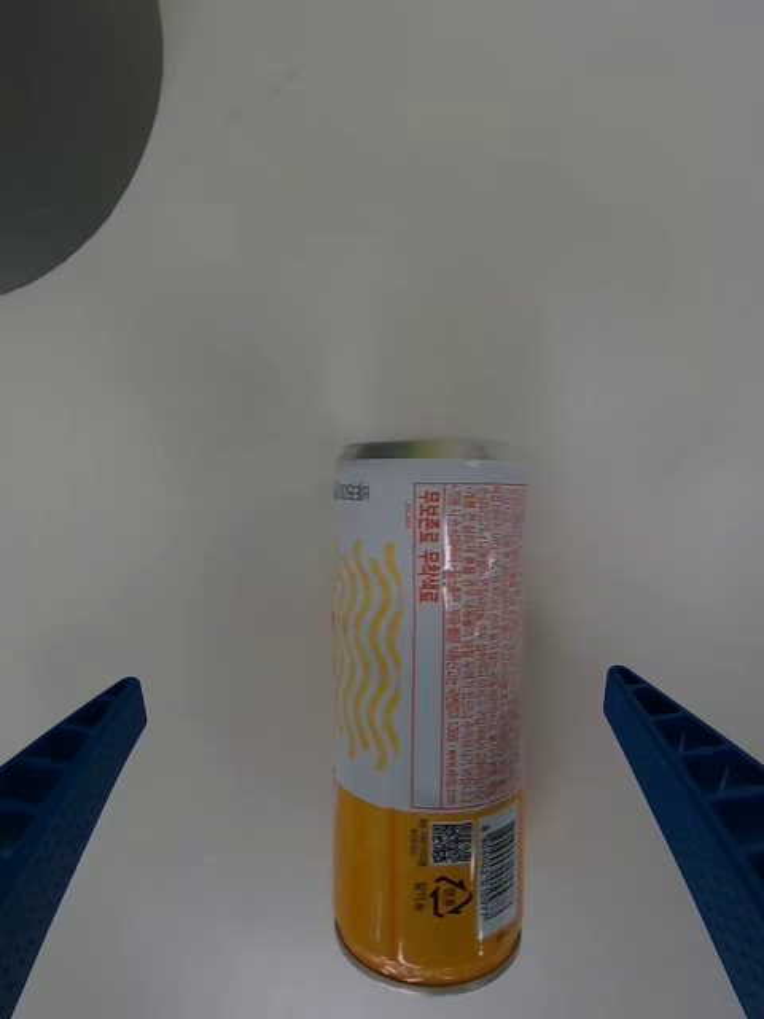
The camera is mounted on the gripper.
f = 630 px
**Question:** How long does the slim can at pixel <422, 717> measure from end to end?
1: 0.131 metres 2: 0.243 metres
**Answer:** 1

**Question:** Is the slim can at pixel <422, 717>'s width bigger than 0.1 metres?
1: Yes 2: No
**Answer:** 2

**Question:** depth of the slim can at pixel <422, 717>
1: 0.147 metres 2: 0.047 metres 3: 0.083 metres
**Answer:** 1

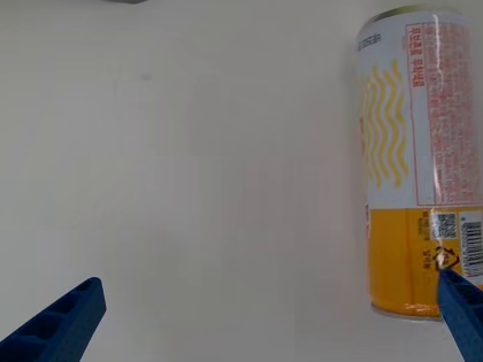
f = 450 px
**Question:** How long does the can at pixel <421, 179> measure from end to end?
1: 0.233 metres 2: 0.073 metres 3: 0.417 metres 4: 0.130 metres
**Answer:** 4

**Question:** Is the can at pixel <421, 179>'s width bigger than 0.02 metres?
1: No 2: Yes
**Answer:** 2

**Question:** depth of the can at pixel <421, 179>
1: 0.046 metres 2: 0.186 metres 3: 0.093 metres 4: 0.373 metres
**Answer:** 2

